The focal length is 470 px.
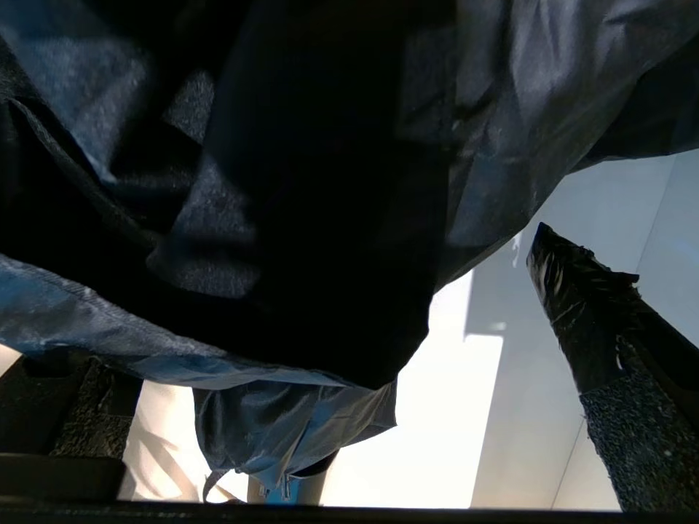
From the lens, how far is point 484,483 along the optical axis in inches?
9.49

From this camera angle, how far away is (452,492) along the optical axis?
9.76 inches

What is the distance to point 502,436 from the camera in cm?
22.5

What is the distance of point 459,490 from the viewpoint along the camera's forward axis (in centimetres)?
24.7

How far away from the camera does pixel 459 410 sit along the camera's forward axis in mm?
223

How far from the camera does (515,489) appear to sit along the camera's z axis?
0.242 m

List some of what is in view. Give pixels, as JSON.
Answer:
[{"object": "dark fabric", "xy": [281, 183]}]

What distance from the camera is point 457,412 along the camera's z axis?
22.3cm

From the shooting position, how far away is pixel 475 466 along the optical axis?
235 mm
